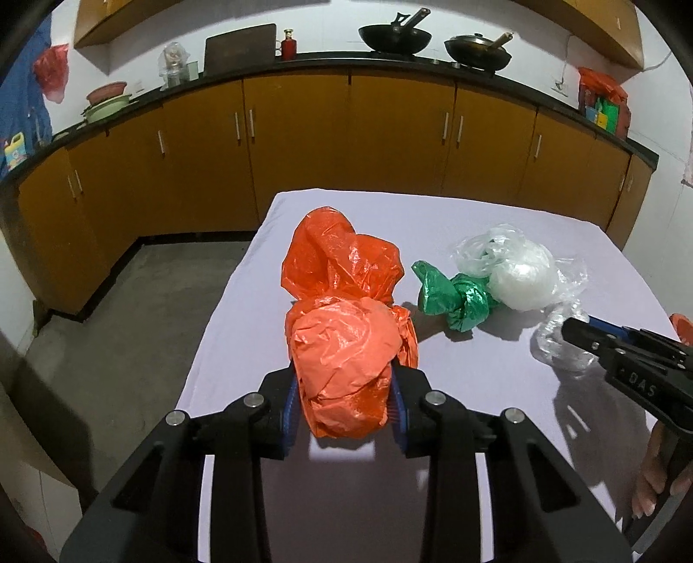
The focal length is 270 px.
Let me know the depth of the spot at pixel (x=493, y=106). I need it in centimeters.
73.5 cm.
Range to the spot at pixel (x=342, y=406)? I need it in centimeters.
8.7 cm.
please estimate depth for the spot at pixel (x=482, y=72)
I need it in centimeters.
82.5 cm.
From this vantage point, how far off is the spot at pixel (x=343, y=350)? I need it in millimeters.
93 mm.
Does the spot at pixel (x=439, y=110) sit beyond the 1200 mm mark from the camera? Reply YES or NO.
NO.
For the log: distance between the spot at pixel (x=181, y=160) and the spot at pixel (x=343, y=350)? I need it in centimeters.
118.7 cm.
